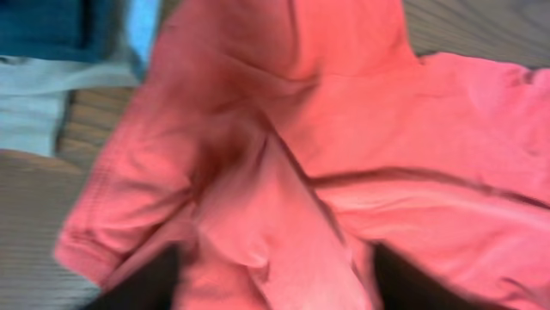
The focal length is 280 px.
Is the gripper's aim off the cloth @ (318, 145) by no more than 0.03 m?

No.

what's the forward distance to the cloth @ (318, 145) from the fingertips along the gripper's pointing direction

Approx. 5.7 in.

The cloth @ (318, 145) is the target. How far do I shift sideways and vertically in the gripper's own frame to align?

Right: 1.4 in and down: 0.9 in.

